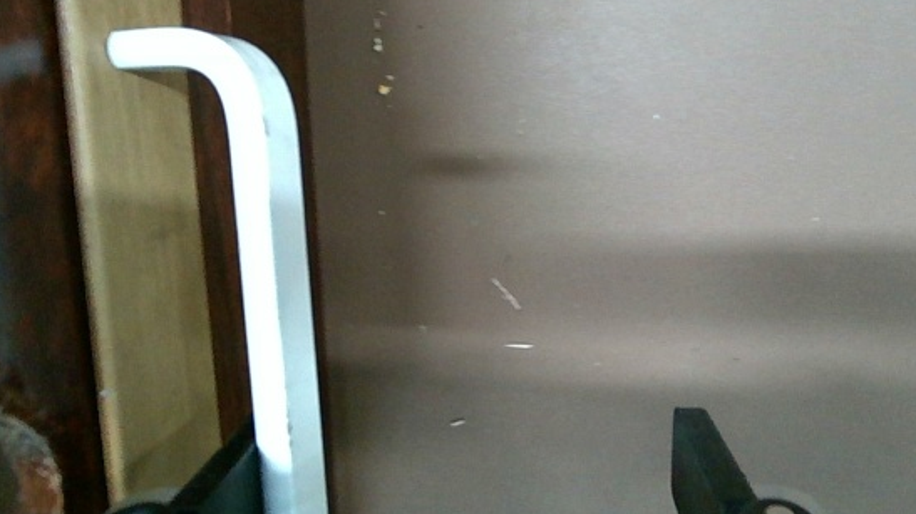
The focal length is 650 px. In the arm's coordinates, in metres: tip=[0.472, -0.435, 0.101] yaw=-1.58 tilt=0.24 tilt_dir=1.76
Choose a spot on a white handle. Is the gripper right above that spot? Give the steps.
White handle: pixel (257, 101)
Spot straight below the gripper: (561, 294)
Offset right in the image ≈ -0.029 m
Offset up in the image ≈ 0.083 m
Image right, in the arm's axes = (cos(yaw), sin(yaw)) = (cos(-1.58), sin(-1.58)) = (-0.009, -1.000)
Image up, in the arm's axes = (-sin(yaw), cos(yaw)) = (1.000, -0.009)
Move = offset right · image right + offset up · image up = -0.029 · (-0.009, -1.000) + 0.083 · (1.000, -0.009) = (0.083, 0.028) m
New position = tip + move = (0.472, -0.435) + (0.083, 0.028) = (0.555, -0.407) m
Length of the move = √(0.083² + 0.028²) = 0.088 m
Lined up (within 0.02 m)? 0.088 ≥ 0.02, so no
